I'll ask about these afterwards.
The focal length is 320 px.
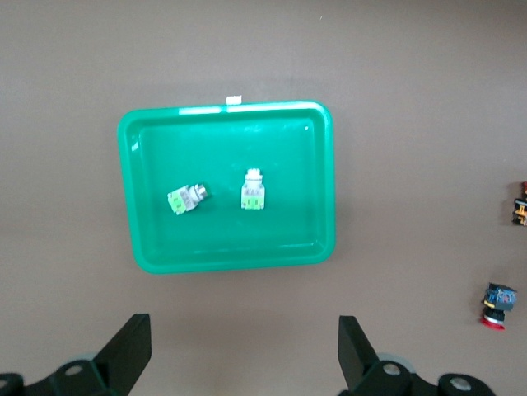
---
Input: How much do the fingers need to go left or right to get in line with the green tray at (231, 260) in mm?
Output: Left: 47 mm.
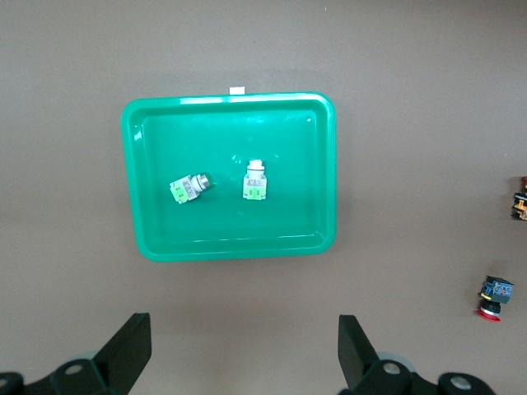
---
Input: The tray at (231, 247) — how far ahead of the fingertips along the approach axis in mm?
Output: 376 mm.
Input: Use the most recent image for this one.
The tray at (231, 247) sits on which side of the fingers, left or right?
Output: Left.
